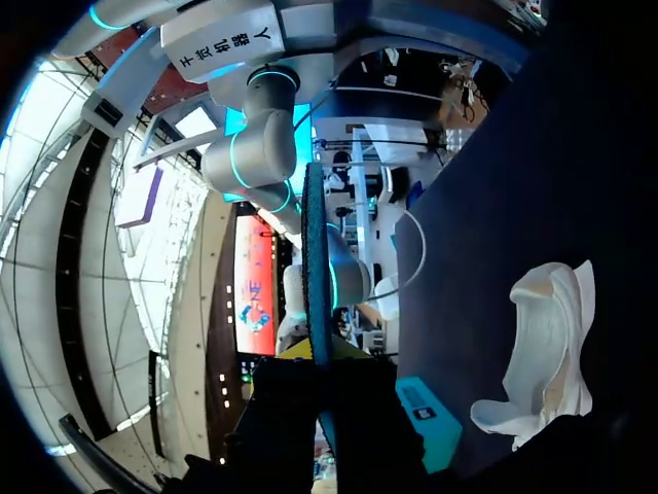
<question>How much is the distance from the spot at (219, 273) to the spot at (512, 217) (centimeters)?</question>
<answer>659.7</answer>
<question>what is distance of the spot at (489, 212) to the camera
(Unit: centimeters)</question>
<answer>32.0</answer>
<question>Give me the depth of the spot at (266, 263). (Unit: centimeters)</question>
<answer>642.6</answer>
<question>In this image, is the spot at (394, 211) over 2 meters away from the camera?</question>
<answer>yes</answer>
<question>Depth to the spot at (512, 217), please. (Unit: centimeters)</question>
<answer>25.7</answer>
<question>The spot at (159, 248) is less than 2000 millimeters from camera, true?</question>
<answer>no</answer>
